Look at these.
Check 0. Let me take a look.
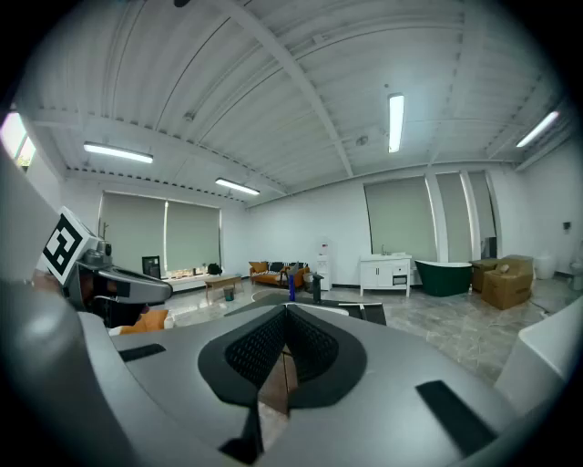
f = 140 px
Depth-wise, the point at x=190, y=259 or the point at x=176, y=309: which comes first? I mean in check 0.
the point at x=176, y=309

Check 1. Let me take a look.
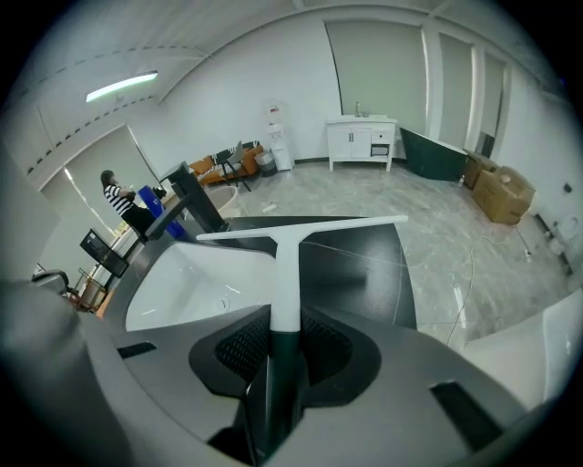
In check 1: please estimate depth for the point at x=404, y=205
About 1.18 m.

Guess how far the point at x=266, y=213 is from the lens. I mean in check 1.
I'd estimate 1.58 m.

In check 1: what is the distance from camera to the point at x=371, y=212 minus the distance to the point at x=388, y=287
Just about 1.08 m.

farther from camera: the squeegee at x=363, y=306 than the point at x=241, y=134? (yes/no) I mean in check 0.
No

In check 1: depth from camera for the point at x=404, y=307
0.13 m or so.

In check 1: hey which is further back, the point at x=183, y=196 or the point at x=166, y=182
My answer is the point at x=166, y=182.

